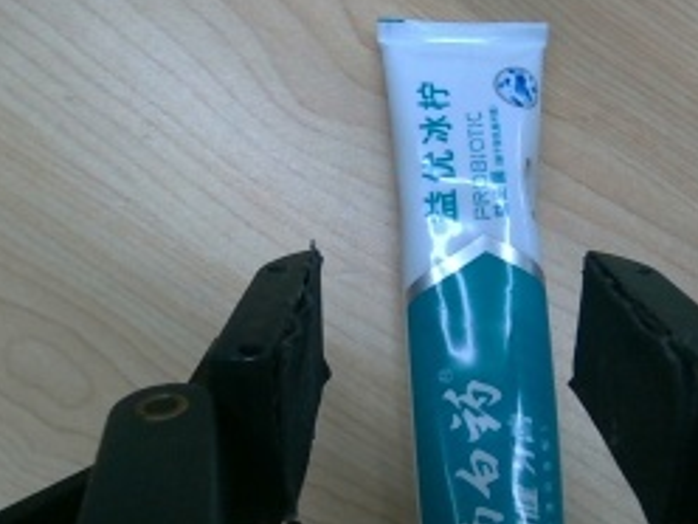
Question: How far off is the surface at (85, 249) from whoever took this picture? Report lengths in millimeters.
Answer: approx. 164 millimeters

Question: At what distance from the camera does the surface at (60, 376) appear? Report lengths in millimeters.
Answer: approx. 159 millimeters

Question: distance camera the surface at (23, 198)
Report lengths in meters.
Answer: approx. 0.166 meters

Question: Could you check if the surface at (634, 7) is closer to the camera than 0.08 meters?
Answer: no

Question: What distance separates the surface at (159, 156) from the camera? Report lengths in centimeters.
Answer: approx. 16.8 centimeters

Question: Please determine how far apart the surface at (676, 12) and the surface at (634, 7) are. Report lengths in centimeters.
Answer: approx. 1.3 centimeters

